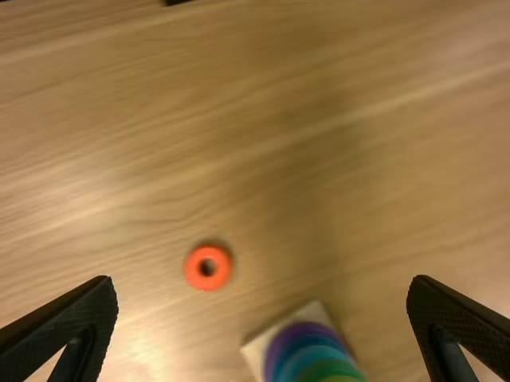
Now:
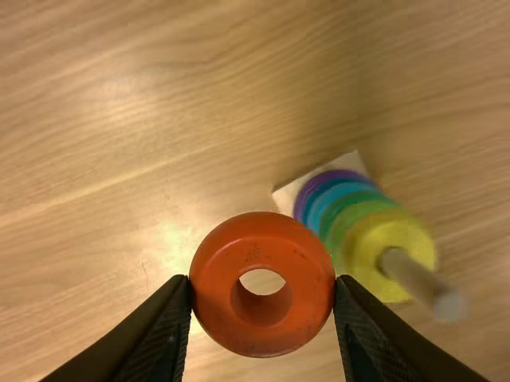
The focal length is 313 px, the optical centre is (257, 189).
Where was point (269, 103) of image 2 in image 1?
[236, 256]
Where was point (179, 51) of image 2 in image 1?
[152, 210]
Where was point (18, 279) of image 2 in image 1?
out of view
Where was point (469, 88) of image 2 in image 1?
[408, 236]
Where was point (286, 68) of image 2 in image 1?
[251, 224]
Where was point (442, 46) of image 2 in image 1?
[381, 202]
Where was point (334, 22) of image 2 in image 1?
[290, 185]
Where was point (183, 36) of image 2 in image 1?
[157, 197]
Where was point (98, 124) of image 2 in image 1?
[65, 281]
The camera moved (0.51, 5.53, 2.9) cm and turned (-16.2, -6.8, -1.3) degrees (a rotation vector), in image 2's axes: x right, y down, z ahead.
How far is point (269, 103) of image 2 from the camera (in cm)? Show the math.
Same point in image 1: (236, 256)
Lens distortion: small
Corrected for the turn = (236, 256) rotated by (16.2, 6.8, 1.3) degrees = (273, 166)
Parallax in y = 166 - 103 = 63 px
Pixels from centre = 166 - 189 = -23 px
Depth = (focal length * move down - pixels from centre * move ahead) / parallax = (313 * 5.53 - (-23) * 2.9) / 63 = (1730.89 - (-66.7)) / 63 = 1797.59 / 63 = 28.5 cm
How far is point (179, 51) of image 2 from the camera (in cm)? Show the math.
Same point in image 1: (152, 210)
Lens distortion: small
Corrected for the turn = (152, 210) rotated by (16.2, 6.8, 1.3) degrees = (191, 119)
Parallax in y = 119 - 51 = 68 px
Pixels from centre = 119 - 189 = -70 px
Depth = (focal length * move down - pixels from centre * move ahead) / parallax = (313 * 5.53 - (-70) * 2.9) / 68 = (1730.89 - (-203)) / 68 = 1933.89 / 68 = 28.4 cm
